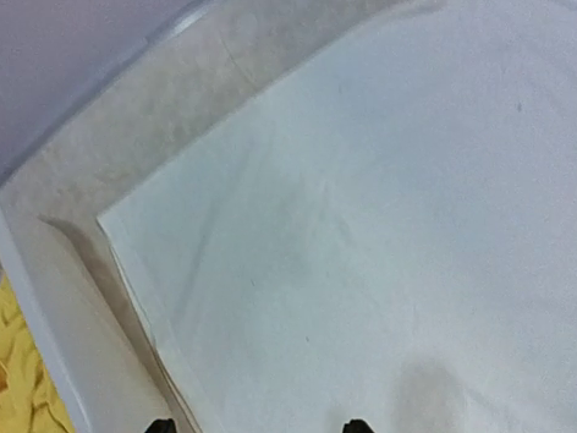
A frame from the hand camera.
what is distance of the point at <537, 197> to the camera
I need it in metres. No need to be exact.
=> 0.30m
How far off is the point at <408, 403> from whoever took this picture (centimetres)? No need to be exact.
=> 29cm
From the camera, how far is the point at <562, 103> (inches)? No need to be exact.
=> 12in
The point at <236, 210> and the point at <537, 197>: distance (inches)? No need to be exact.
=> 10in
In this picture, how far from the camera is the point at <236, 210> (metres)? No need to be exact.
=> 0.37m
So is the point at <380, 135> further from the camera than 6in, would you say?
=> yes
